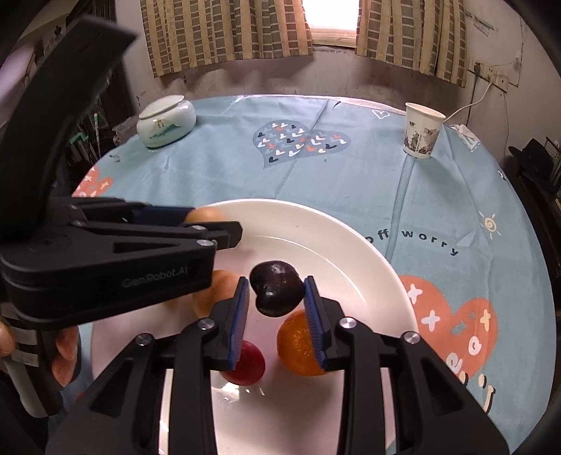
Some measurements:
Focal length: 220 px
Question: Find the dark plum in the camera frame (x right, y down, z forward) and report its coordinates in mm.
Answer: (0, 32, 103)

